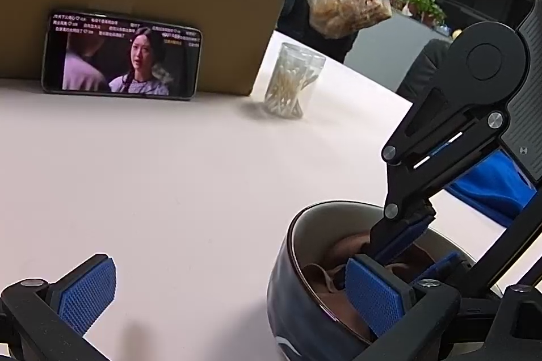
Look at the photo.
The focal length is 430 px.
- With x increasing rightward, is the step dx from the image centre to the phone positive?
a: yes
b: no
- b
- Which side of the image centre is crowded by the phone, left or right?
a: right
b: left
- b
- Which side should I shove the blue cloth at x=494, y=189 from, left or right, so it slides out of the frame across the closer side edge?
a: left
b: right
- a
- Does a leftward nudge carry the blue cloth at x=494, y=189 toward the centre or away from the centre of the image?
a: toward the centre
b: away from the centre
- a
